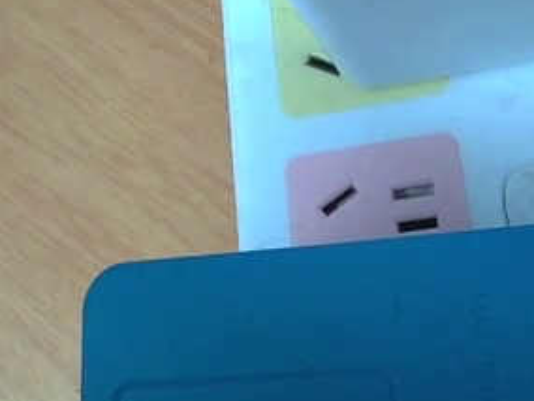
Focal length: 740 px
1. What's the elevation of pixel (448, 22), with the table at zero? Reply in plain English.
Measured up from the table, pixel (448, 22) is at 6.2 cm.
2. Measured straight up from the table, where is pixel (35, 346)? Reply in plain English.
Relative to the table, the height of pixel (35, 346) is 0.0 cm.
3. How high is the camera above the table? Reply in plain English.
The camera is 16.5 cm above the table.
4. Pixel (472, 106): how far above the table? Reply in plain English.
Pixel (472, 106) is 4.3 cm above the table.
